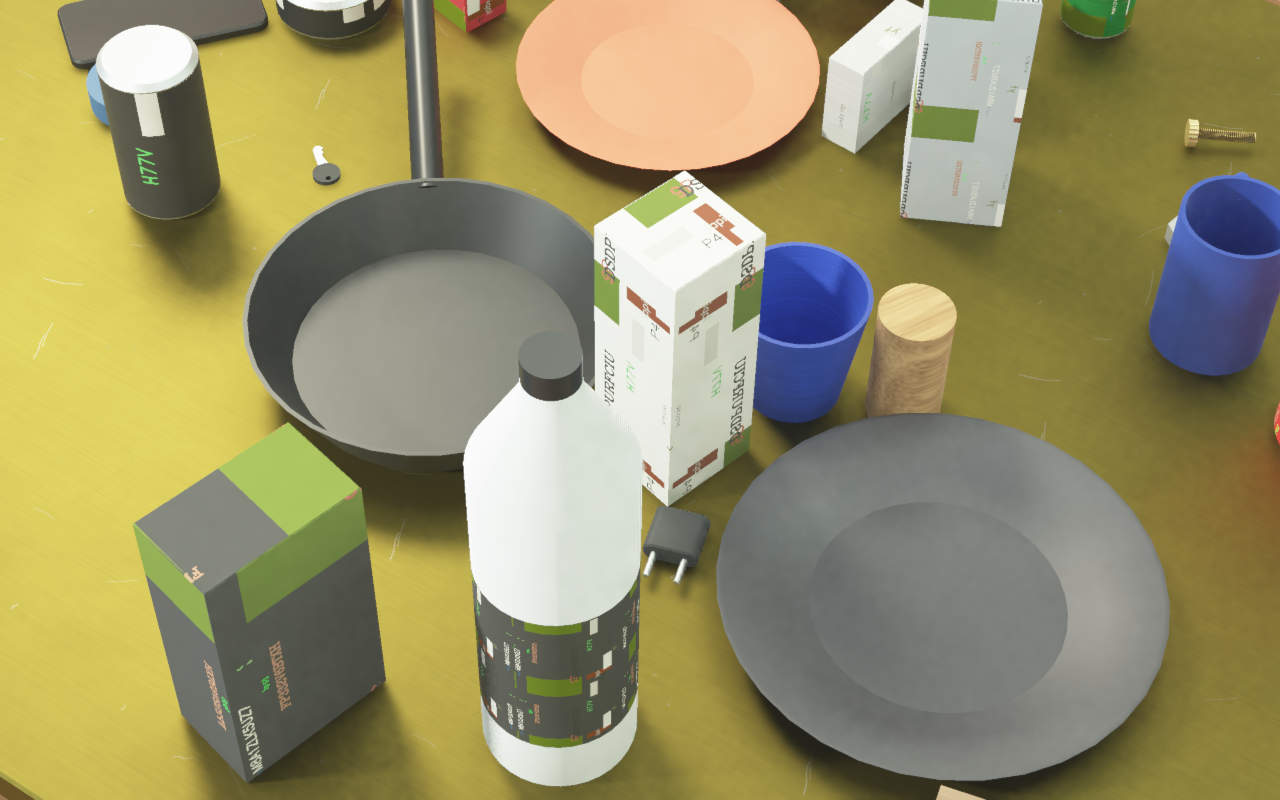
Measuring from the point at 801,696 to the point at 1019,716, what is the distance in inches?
4.90

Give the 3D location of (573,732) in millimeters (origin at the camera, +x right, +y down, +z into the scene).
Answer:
(-36, 179, 1220)

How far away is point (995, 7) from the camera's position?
1410 mm

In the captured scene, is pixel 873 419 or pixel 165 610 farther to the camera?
pixel 873 419

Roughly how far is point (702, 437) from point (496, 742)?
0.761 ft

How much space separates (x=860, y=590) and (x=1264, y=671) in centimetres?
23.8

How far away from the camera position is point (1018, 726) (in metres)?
1.278

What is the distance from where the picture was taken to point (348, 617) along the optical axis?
1.234 metres

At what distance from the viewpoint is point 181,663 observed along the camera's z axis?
122.7 cm

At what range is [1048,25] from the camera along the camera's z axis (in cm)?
169.2

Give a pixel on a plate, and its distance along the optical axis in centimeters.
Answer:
[943, 596], 134.4 centimeters

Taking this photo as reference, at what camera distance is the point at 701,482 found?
140.1 centimetres

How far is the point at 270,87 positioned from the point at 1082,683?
0.732 meters

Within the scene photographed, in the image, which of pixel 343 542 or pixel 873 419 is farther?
pixel 873 419

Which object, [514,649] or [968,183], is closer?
[514,649]

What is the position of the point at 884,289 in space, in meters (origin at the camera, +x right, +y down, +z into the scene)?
(0.163, -0.074, 1.512)

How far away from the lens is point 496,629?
3.826 ft

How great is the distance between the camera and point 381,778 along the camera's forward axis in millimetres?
1263

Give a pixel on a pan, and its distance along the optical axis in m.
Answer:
(416, 297), 1.496 m
